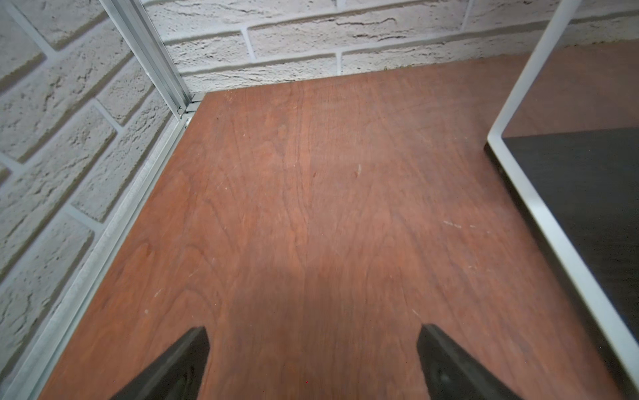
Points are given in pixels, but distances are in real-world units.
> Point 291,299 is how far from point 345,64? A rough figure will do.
It's about 352 millimeters.
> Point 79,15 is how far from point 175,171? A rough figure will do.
It's about 191 millimeters.
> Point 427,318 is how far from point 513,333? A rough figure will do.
It's about 51 millimeters.
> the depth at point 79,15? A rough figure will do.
259 millimeters, roughly.
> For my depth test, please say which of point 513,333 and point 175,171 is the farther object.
Point 175,171 is more distant.
